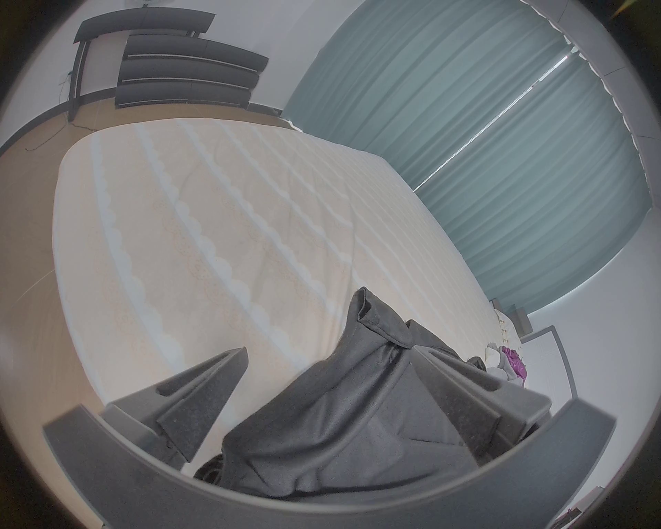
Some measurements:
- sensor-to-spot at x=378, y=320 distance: 204 millimetres
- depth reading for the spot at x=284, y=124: 1566 millimetres
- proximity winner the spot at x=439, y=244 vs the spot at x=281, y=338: the spot at x=281, y=338
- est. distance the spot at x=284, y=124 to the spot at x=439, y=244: 1894 millimetres
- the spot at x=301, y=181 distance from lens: 319 millimetres
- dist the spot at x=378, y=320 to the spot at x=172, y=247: 233 millimetres
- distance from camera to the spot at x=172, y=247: 133 millimetres
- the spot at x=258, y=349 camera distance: 141 millimetres
